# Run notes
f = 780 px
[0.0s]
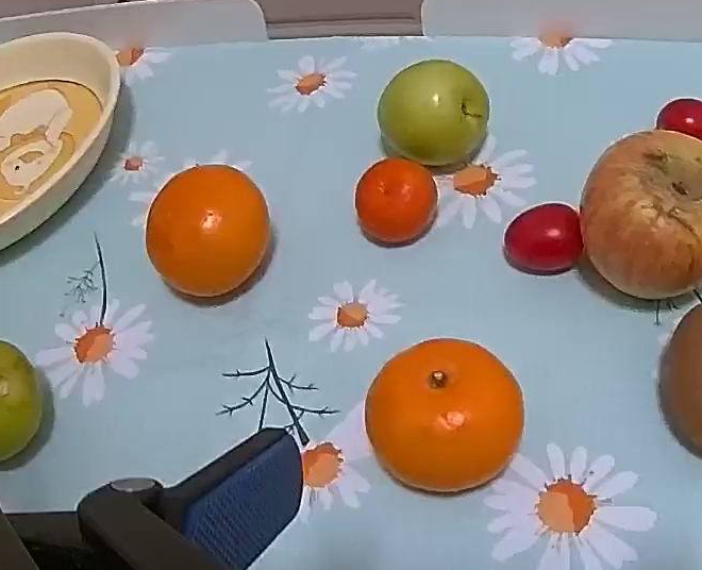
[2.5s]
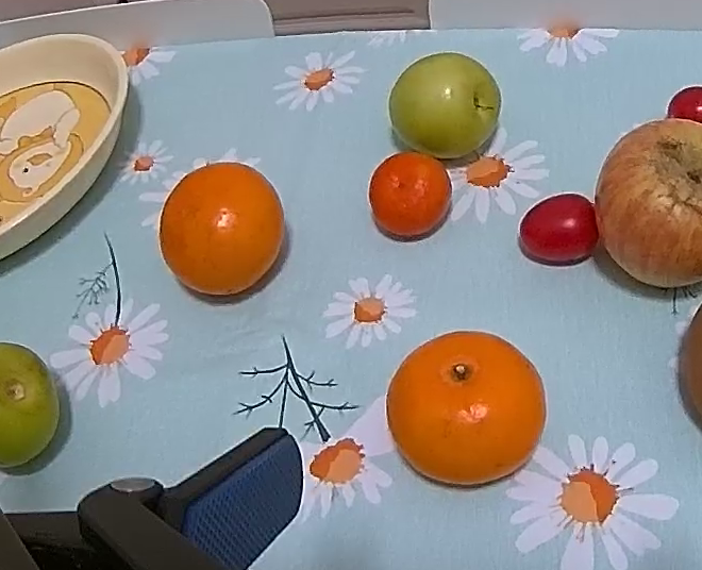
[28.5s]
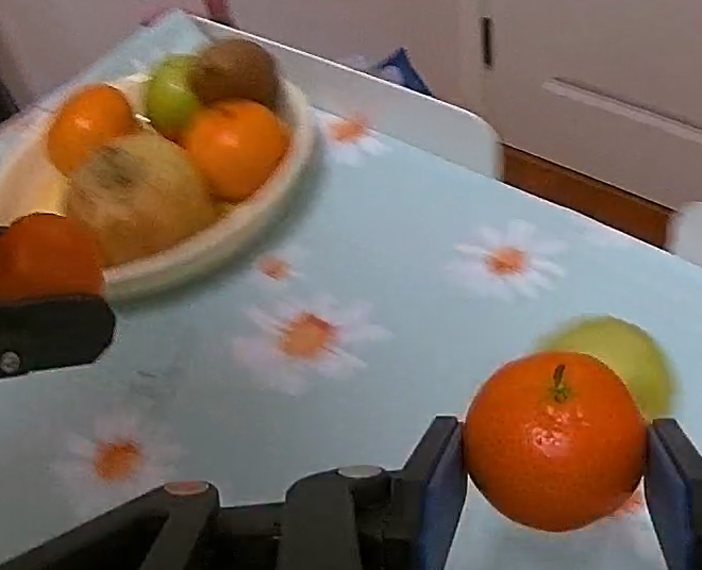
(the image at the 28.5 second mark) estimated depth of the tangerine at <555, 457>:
5 in
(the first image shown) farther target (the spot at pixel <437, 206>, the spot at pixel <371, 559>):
the spot at pixel <437, 206>
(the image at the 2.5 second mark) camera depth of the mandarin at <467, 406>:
11 in
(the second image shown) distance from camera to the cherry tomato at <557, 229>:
13 in
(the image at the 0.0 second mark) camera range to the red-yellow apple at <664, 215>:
11 in
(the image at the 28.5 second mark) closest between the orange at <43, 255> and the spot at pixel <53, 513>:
the orange at <43, 255>
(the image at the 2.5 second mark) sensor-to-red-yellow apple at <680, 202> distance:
11 in
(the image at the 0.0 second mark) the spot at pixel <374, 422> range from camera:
11 in
